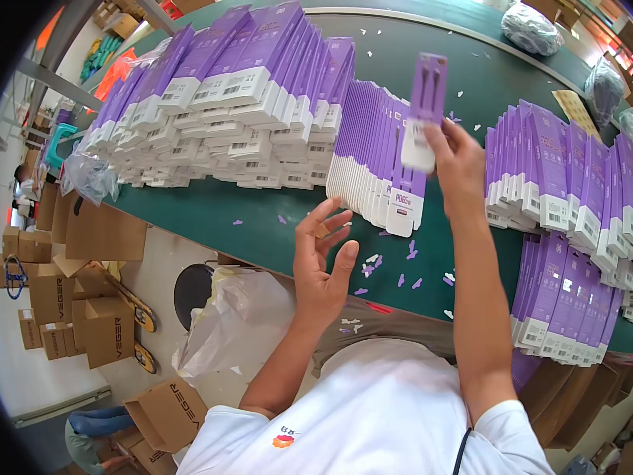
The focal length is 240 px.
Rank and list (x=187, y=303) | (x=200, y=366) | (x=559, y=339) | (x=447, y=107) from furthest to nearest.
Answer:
(x=187, y=303) → (x=200, y=366) → (x=447, y=107) → (x=559, y=339)

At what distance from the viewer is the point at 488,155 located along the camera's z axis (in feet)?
1.144

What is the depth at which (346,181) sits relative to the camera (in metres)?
0.359

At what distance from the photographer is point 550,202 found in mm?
207

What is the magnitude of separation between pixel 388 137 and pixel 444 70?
16.0 centimetres

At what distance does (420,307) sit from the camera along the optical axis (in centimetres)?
36.8

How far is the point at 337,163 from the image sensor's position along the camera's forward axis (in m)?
0.361

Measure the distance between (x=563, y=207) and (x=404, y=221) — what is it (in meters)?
0.263

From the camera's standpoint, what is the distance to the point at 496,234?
1.144 ft

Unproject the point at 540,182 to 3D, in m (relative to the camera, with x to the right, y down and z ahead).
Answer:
(0.311, -0.084, 0.224)

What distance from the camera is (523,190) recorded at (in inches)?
9.86

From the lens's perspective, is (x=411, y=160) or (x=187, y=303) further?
(x=187, y=303)

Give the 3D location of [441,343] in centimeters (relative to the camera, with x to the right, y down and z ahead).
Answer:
(27.9, 23.9, 45.7)

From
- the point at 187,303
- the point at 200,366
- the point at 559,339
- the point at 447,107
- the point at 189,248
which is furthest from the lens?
the point at 189,248

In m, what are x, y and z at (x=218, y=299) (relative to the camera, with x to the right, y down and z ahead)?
(-0.211, 0.129, 0.477)

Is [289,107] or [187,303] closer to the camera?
[289,107]

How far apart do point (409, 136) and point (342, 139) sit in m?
0.108

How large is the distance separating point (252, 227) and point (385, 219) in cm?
24.7

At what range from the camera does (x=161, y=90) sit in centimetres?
23.7

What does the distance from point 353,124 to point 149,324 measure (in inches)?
72.85

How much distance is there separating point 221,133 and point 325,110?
0.150 metres

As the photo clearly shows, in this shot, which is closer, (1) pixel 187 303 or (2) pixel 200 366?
(2) pixel 200 366

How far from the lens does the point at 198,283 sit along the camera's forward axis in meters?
0.834
